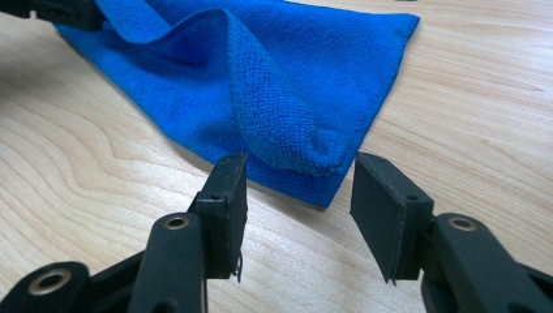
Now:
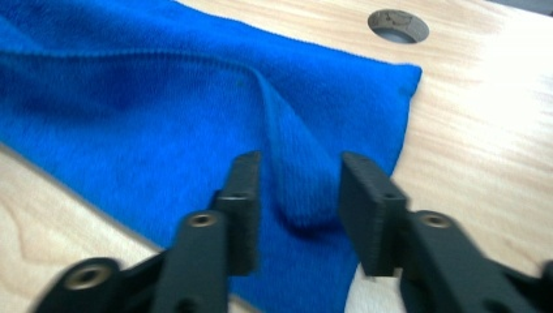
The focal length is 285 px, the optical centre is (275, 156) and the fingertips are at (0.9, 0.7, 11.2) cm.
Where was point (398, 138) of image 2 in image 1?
[392, 71]
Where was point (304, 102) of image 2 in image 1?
[314, 46]
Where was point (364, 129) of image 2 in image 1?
[364, 63]
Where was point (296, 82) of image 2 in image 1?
[307, 30]
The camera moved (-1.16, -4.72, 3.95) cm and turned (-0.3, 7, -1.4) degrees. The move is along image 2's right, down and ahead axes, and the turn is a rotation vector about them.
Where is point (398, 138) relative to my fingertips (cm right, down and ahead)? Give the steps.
Match in image 1: (392, 71)
Lens distortion: small
Corrected for the turn = (392, 71) rotated by (0.3, -7, 1.4) degrees = (355, 75)
Shift in y = 75 - 138 = -63 px
Pixels from centre = 75 - 156 = -81 px
Depth = (focal length * move down - pixels from centre * move ahead) / shift = (285 * (-4.72) - (-81) * 3.95) / (-63) = (-1345.2 - (-319.95)) / (-63) = -1025.25 / (-63) = 16.3 cm
Right of the camera = (x - centre x) * depth / focal length = (398 - 275) * 16.3 / 285 = 7.0 cm
Down from the camera = (y - centre y) * depth / focal length = (138 - 156) * 16.3 / 285 = -1.0 cm
From the fingertips = (right, down, depth) - fingertips = (7.0, -1.0, 16.3) - (0.9, 0.7, 11.2) = (6.1, -1.7, 5.1) cm
Would closing now pinch that exact spot? no
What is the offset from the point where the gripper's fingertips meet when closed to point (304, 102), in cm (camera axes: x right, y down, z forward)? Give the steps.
Match in image 1: (314, 46)
Lens distortion: small
Corrected for the turn = (314, 46) rotated by (0.3, -7, 1.4) degrees = (282, 46)
Shift in y = 46 - 102 = -56 px
Pixels from centre = 46 - 156 = -110 px
Depth = (focal length * move down - pixels from centre * move ahead) / shift = (285 * (-4.72) - (-110) * 3.95) / (-56) = (-1345.2 - (-434.5)) / (-56) = -910.7 / (-56) = 16.3 cm
Right of the camera = (x - centre x) * depth / focal length = (304 - 275) * 16.3 / 285 = 1.7 cm
Down from the camera = (y - centre y) * depth / focal length = (102 - 156) * 16.3 / 285 = -3.1 cm
From the fingertips = (right, down, depth) - fingertips = (1.7, -3.1, 16.3) - (0.9, 0.7, 11.2) = (0.8, -3.8, 5.1) cm
Would closing now pinch that exact spot? no
